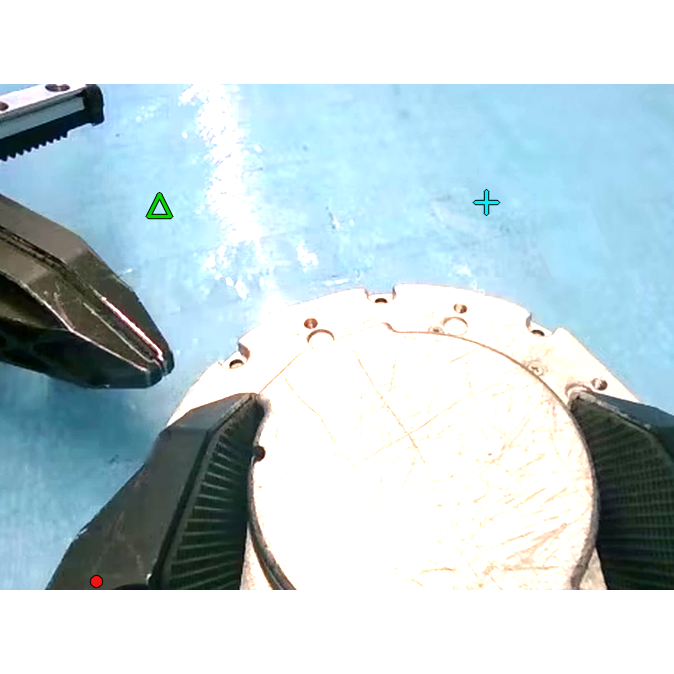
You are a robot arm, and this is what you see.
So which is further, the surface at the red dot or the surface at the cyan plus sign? the surface at the cyan plus sign
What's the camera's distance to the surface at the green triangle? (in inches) approx. 8.6 inches
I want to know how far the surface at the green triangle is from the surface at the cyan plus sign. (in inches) approx. 4.8 inches
